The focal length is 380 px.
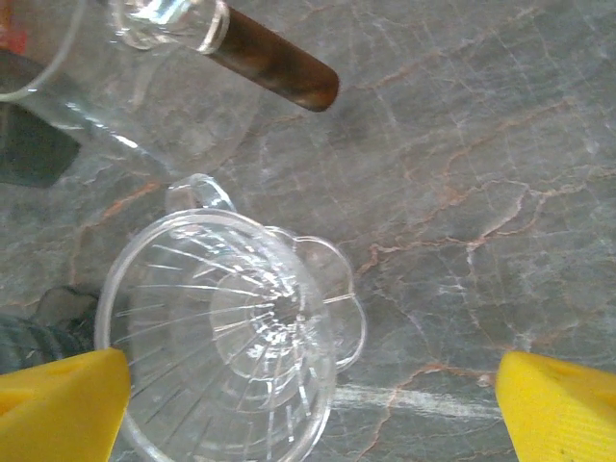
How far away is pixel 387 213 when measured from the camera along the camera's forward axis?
7.92 inches

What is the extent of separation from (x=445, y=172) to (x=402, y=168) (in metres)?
0.02

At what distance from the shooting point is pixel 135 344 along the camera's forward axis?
0.557ft

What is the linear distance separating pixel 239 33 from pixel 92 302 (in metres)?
0.22

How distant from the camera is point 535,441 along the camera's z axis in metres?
0.08

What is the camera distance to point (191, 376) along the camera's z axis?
191mm

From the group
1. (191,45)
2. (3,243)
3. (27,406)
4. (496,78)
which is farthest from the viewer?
(3,243)

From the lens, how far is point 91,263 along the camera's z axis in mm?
273

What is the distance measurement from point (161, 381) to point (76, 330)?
11.9cm

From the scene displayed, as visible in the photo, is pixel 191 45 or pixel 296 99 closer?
pixel 191 45

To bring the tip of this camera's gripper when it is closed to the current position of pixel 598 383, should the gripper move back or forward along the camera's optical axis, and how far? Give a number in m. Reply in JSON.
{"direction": "back", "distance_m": 0.021}

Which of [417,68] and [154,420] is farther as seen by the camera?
[417,68]

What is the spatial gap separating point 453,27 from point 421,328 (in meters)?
0.16

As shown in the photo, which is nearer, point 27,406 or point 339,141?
point 27,406

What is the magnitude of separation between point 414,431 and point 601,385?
14.4cm

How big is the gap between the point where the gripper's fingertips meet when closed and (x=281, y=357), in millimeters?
133

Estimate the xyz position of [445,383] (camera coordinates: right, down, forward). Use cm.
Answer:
(6.8, 7.9, 18.9)

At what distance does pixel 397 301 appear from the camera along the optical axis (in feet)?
0.65

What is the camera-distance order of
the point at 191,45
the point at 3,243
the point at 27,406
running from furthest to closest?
1. the point at 3,243
2. the point at 191,45
3. the point at 27,406

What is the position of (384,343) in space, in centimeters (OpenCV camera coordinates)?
(3.9, 6.1, 20.0)

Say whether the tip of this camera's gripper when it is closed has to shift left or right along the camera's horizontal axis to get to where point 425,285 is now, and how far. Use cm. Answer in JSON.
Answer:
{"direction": "right", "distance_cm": 5.8}

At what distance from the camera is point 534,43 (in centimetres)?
17.9

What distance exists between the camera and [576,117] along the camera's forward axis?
0.17 m

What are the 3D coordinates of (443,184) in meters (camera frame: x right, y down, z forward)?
(0.067, -0.022, 0.192)

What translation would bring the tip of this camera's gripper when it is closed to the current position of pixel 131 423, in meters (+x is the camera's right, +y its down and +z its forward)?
(-0.075, 0.046, 0.061)

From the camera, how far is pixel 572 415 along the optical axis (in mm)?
68

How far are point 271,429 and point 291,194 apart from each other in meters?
0.12
